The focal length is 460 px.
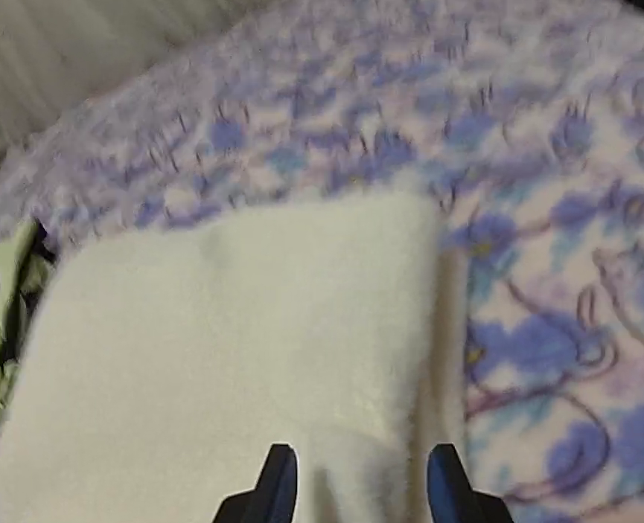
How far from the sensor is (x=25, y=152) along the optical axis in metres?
1.182

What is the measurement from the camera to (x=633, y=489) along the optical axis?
14.0 centimetres

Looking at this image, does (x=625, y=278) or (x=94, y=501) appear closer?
(x=94, y=501)

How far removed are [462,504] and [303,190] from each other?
330 millimetres

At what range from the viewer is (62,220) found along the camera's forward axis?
1.949 feet

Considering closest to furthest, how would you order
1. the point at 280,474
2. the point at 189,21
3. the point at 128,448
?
the point at 280,474
the point at 128,448
the point at 189,21

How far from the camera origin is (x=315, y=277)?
0.761 feet

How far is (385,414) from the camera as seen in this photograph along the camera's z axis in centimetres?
16.9

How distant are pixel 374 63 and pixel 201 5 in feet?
2.871

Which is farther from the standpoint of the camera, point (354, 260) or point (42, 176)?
point (42, 176)

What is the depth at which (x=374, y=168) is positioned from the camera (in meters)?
0.375

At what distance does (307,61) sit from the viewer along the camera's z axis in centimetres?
60.9

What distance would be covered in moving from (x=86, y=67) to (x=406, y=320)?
1421 millimetres

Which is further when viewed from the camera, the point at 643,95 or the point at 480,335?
the point at 643,95

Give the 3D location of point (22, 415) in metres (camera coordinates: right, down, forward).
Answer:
(-0.190, 0.086, 0.228)

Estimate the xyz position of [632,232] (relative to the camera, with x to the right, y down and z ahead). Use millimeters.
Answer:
(188, -25, 234)

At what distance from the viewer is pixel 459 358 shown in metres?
0.221

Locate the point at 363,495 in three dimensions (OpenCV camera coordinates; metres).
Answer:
(0.014, 0.082, 0.145)

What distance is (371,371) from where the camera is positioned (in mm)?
183

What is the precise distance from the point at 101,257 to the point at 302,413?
0.733ft

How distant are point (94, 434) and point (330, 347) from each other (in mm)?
134

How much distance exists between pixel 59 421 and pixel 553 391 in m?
0.265

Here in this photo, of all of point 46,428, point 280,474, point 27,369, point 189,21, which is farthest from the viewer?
point 189,21
